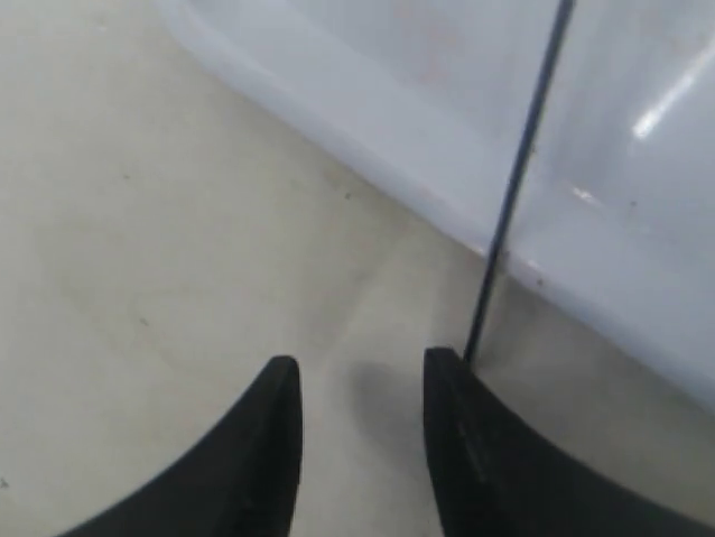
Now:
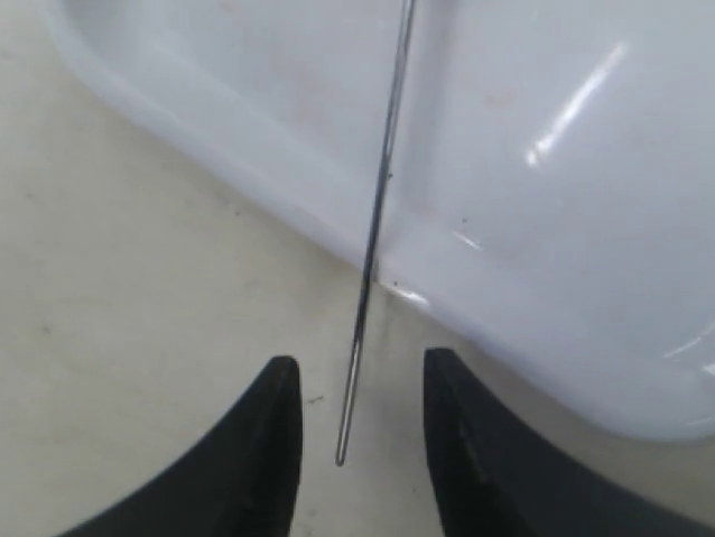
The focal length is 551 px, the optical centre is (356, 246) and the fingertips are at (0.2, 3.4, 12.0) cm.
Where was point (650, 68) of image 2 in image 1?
out of view
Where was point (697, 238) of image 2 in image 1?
out of view
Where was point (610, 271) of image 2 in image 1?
out of view
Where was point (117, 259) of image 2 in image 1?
[215, 247]
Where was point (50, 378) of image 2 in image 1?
[147, 374]
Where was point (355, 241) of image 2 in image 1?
[484, 228]
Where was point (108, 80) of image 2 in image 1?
[209, 41]
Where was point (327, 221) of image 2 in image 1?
[452, 204]
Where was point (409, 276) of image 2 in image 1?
[548, 271]
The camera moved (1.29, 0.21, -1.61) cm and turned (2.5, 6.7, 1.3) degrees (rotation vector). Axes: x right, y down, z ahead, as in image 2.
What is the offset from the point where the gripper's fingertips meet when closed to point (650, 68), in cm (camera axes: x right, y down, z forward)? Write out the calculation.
In image 1: out of view, so can't triangulate
Estimated depth ≈ 11.7 cm
Right of the camera = (x - centre x) × depth / focal length = (650 - 356) × 11.7 / 551 = 6.2 cm
Down from the camera = (y - centre y) × depth / focal length = (68 - 246) × 11.7 / 551 = -3.8 cm
From the fingertips = (right, down, depth) - fingertips = (6.2, -3.8, 11.7) - (0.2, 3.4, 12.0) = (6.0, -7.2, -0.3) cm
Is that point where the fingertips would close? no
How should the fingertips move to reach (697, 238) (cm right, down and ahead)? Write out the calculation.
In image 1: out of view, so can't triangulate
Estimated depth ≈ 12.6 cm
Right of the camera = (x - centre x) × depth / focal length = (697 - 356) × 12.6 / 551 = 7.8 cm
Down from the camera = (y - centre y) × depth / focal length = (238 - 246) × 12.6 / 551 = -0.2 cm
From the fingertips = (right, down, depth) - fingertips = (7.8, -0.2, 12.6) - (0.2, 3.4, 12.0) = (7.6, -3.6, 0.6) cm
Is that point where the fingertips would close? no
